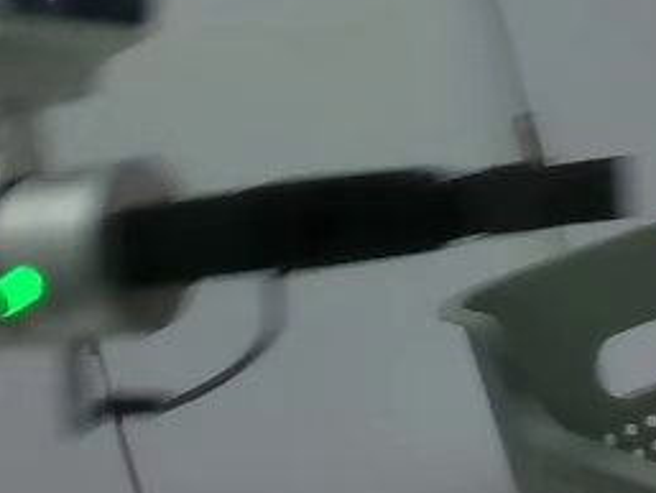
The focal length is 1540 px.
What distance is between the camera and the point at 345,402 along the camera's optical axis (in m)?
0.963

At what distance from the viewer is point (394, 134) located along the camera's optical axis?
3.149 feet

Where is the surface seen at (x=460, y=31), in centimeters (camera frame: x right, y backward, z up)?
(8.3, -96.5, 13.4)

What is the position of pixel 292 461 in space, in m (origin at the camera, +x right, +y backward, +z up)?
(-0.022, -0.957, -0.131)

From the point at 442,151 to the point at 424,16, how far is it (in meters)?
0.085

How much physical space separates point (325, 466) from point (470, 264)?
0.504 ft

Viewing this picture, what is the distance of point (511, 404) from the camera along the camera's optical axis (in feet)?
1.766

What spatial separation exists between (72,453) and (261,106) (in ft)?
0.776

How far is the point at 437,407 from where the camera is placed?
976mm

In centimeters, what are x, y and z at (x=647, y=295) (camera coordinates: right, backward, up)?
(12.8, -63.5, -1.9)

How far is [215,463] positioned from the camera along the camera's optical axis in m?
0.946

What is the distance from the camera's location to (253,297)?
94.5cm

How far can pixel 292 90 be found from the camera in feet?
3.095

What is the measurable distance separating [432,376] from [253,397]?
113 millimetres

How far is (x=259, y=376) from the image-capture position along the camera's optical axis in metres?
0.949

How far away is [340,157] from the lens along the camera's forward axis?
95.3 cm
